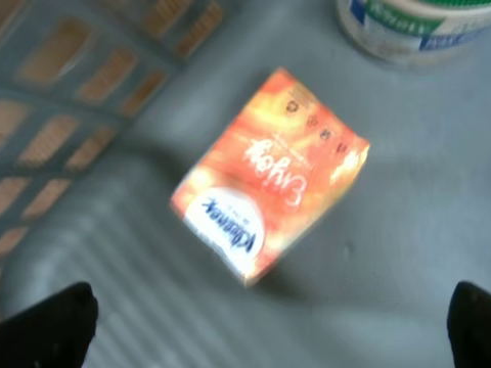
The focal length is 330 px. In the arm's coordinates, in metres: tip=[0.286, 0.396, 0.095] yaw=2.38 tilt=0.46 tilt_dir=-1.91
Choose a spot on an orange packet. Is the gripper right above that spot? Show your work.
Orange packet: at (276, 172)
Going straight down, the gripper lands at: (275, 260)
Offset right in the picture ≈ 0.000 m
Offset up in the picture ≈ 0.037 m
Picture right, in the arm's axes = (cos(yaw), sin(yaw)) = (cos(2.38), sin(2.38)) = (-0.724, 0.690)
Picture up, in the arm's axes = (-sin(yaw), cos(yaw)) = (-0.690, -0.724)
Move = offset right × picture right + offset up × picture up = 0.000 × (-0.724, 0.690) + 0.037 × (-0.690, -0.724) = (-0.026, -0.027) m
Goal = tip + move = (0.286, 0.396) + (-0.026, -0.027) = (0.260, 0.369) m
Distance to move = √((-0.026)² + (-0.027)²) = 0.037 m
Lined up (within 0.02 m)? 0.037 ≥ 0.02, so no
